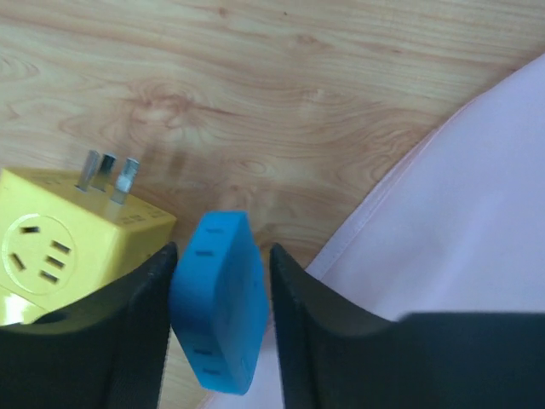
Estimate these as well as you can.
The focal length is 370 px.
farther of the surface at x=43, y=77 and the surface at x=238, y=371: The surface at x=43, y=77
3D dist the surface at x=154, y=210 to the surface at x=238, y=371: 3.4 inches
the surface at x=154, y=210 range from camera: 6.9 inches
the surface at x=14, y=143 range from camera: 7.5 inches
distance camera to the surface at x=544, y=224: 6.5 inches
